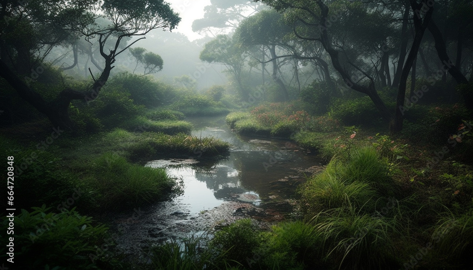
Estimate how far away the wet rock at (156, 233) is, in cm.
427.7
